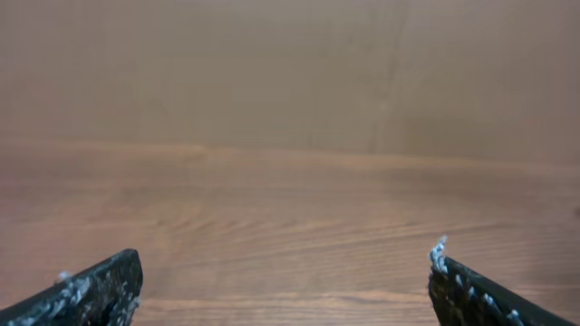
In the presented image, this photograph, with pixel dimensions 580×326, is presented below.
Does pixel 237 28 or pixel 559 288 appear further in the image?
pixel 237 28

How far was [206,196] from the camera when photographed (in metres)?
0.45

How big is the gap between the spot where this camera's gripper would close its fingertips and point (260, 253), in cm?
27.2

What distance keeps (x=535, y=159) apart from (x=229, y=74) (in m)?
0.78

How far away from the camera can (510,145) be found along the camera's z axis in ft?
2.35

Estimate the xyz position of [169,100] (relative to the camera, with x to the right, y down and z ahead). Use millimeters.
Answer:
(-238, -122, 572)

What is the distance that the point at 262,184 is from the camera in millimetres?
500

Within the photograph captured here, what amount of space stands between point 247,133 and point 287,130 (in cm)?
8.4

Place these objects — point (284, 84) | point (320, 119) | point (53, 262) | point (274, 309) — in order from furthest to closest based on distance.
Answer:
point (320, 119) > point (284, 84) > point (53, 262) > point (274, 309)

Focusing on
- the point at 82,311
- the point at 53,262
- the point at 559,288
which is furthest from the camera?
the point at 559,288

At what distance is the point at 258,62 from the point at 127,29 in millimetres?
235

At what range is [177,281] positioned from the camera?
1.003ft

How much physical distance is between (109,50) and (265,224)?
1.392 feet

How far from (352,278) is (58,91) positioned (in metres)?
0.60

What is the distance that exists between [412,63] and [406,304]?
475mm

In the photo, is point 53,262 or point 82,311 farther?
point 53,262

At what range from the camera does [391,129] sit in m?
0.66

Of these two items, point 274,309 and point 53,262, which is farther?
point 53,262

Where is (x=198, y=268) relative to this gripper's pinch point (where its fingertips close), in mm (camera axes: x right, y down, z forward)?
(-101, 82, 228)

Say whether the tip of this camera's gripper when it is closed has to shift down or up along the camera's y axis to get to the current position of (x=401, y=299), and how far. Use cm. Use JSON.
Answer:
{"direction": "down", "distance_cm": 11.2}

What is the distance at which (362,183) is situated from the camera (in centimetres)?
53.7

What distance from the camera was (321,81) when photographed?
1.942 feet

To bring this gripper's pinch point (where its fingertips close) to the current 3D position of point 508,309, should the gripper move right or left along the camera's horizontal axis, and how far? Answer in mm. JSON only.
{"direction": "right", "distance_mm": 49}

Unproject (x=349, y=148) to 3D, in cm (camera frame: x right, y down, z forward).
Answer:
(13.1, -3.4, 66.5)

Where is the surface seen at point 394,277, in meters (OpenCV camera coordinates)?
(0.121, 0.133, 0.341)

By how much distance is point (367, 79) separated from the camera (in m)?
0.60

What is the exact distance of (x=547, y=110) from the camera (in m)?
0.69
